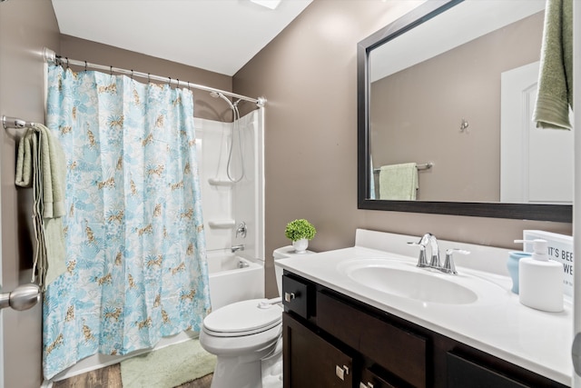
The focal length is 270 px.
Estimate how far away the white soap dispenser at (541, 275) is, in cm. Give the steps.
Edge pixels: (540, 239), (541, 311)
Actual size ≈ 17.2 cm
Size in the image = √((541 − 540)² + (311 − 239)²) = 72 px
Distance from the camera = focal length × actual size ÷ size in the image = 270 × 17.2 ÷ 72 = 64.5 cm
